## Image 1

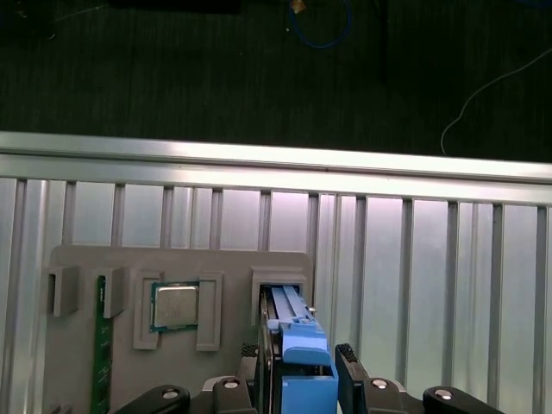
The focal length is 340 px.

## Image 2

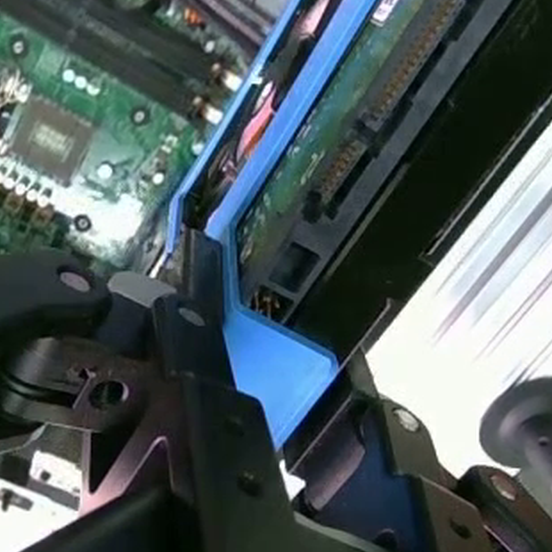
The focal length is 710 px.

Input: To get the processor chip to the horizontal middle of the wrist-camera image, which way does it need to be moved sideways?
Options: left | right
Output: right
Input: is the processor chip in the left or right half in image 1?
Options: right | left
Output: left
